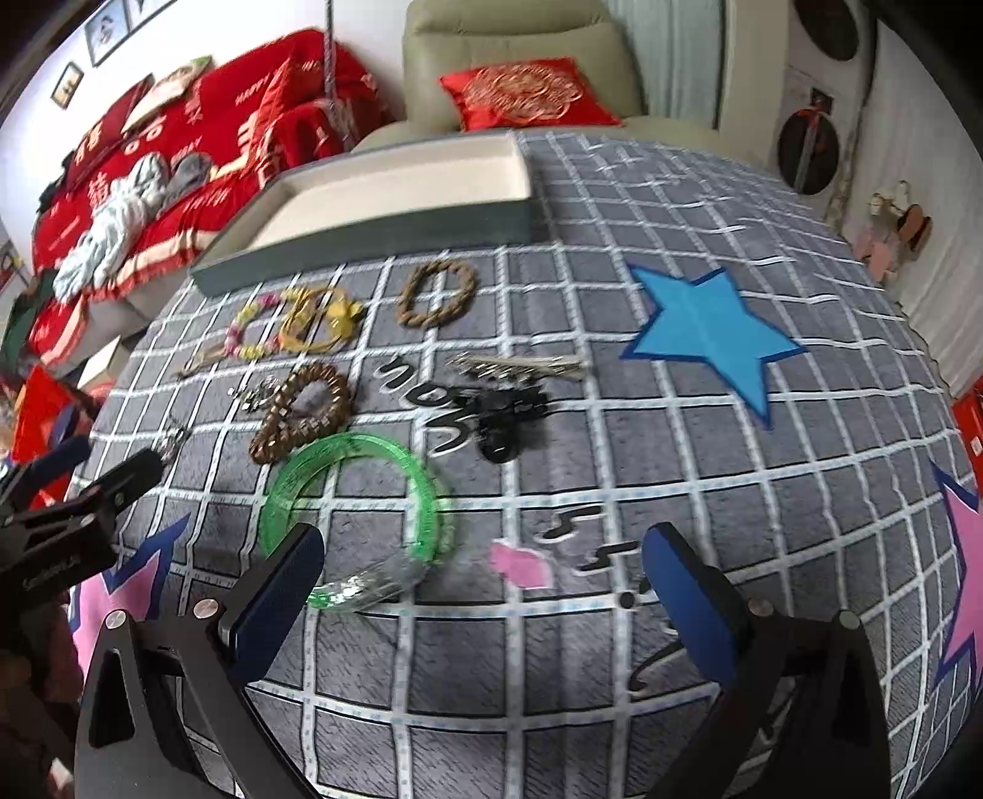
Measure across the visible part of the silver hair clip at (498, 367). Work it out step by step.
True size ≈ 6.6 cm
Edges: (449, 366), (585, 371)
Size in pixels = √((585 - 449)² + (371 - 366)²) = 136 px
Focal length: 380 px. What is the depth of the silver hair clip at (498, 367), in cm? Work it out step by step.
Distance = focal length · true size / size in pixels = 380 · 6.6 / 136 = 18.4 cm
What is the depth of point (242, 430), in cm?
17.8
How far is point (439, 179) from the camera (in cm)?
32.0
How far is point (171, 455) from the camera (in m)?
0.174
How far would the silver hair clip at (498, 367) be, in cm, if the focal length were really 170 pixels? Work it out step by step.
Distance = focal length · true size / size in pixels = 170 · 6.6 / 136 = 8.2 cm
